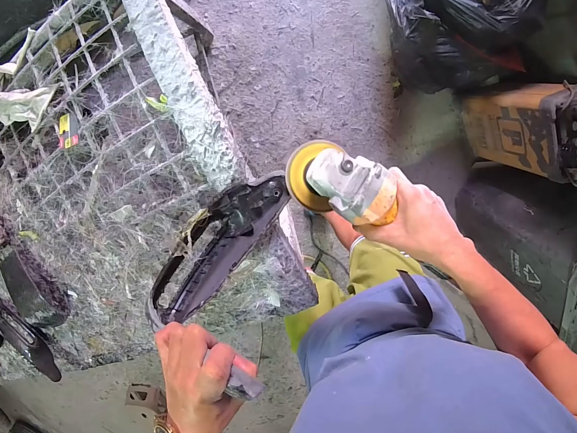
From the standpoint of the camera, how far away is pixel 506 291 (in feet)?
0.943

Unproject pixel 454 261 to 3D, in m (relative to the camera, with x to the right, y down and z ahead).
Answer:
(0.184, 0.053, 0.308)

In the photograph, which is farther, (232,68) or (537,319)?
(232,68)

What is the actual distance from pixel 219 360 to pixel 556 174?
114.1 cm

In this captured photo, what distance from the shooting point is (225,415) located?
0.236 metres

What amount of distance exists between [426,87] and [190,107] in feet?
3.700

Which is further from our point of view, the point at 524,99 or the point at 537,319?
the point at 524,99

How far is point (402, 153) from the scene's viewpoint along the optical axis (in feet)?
4.277

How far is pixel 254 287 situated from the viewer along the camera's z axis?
0.468m

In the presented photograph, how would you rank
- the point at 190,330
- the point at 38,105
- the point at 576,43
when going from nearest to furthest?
the point at 190,330
the point at 38,105
the point at 576,43

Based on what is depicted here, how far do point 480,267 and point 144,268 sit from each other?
0.483 meters

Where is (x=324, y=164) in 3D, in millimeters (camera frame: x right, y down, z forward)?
(41, -60, 352)

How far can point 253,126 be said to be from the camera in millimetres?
1191

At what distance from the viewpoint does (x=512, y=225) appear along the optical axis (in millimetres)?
943

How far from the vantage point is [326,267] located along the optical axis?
1.436 meters

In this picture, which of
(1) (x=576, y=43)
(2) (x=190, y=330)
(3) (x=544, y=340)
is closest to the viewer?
(2) (x=190, y=330)

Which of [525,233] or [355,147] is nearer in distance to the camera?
[525,233]

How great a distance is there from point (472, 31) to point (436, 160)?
2.154ft

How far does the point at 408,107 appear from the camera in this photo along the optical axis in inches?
48.52

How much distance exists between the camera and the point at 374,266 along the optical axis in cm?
69.6

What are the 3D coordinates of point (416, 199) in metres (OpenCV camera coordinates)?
(0.144, -0.018, 0.330)

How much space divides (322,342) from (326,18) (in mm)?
1160

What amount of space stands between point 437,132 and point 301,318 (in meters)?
1.089
